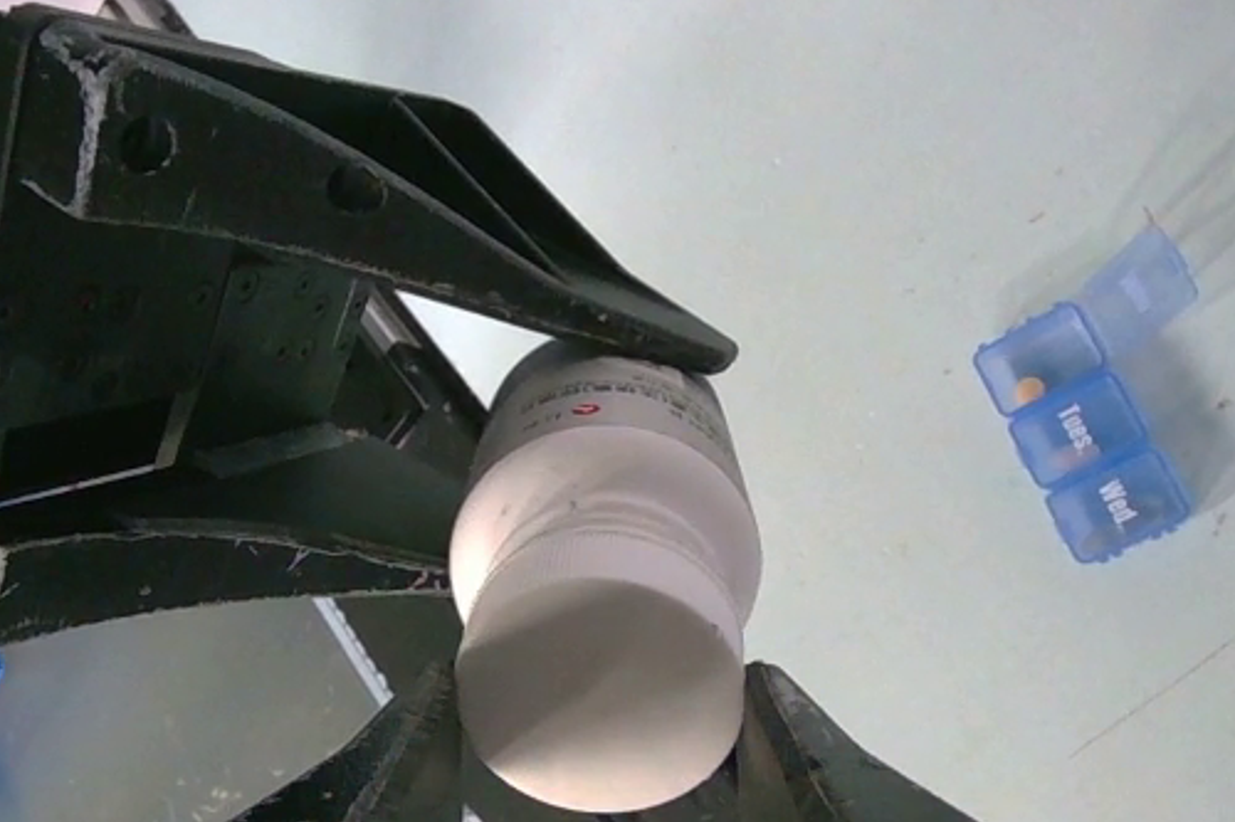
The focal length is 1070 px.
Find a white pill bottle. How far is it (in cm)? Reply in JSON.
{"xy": [606, 544], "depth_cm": 13.4}
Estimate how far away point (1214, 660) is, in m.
0.351
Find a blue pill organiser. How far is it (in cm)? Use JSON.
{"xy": [1100, 470], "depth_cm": 35.1}
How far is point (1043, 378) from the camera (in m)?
0.363
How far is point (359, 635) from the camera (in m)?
0.542
